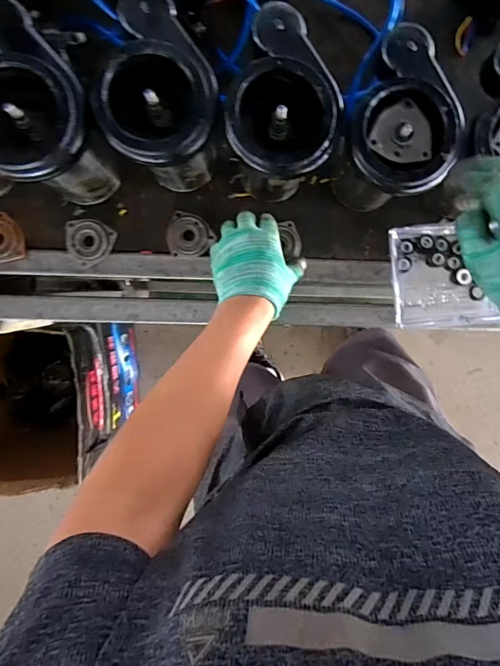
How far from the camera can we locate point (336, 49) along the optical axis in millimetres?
530

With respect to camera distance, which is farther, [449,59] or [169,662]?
[449,59]

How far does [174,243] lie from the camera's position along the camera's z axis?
57.1 cm

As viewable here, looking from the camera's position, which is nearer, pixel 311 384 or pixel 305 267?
pixel 311 384

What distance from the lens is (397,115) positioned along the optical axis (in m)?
0.387

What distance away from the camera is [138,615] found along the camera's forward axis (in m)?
0.249

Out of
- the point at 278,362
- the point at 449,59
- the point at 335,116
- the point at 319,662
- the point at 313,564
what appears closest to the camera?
the point at 319,662

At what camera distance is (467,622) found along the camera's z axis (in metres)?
0.195

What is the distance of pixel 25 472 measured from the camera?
1256 mm

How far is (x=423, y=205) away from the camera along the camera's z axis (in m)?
0.557

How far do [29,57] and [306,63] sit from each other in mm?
271

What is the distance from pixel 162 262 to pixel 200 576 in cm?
42.4

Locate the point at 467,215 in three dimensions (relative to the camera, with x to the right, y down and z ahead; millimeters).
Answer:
(193, -104, 322)

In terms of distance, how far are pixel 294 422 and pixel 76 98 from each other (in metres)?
0.392

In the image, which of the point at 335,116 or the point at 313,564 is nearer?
the point at 313,564

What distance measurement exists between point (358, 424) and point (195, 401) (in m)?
0.158

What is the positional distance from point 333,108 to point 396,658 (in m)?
0.428

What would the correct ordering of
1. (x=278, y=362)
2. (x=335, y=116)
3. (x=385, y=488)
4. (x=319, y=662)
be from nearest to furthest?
1. (x=319, y=662)
2. (x=385, y=488)
3. (x=335, y=116)
4. (x=278, y=362)

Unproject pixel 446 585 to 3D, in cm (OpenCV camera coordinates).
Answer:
(11.0, 13.8, 21.6)

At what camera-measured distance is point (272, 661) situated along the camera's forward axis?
0.624 ft

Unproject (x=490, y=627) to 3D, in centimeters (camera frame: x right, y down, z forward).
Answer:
(11.8, 14.2, 19.0)

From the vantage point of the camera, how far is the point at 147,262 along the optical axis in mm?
581

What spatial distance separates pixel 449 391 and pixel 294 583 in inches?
53.91
